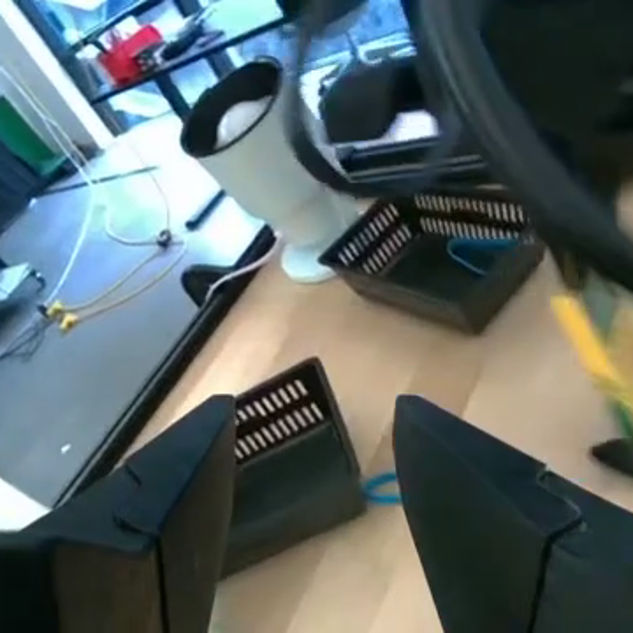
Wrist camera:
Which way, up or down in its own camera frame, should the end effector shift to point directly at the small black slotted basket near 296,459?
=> Down
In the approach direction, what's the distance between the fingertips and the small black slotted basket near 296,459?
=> 10.3 inches
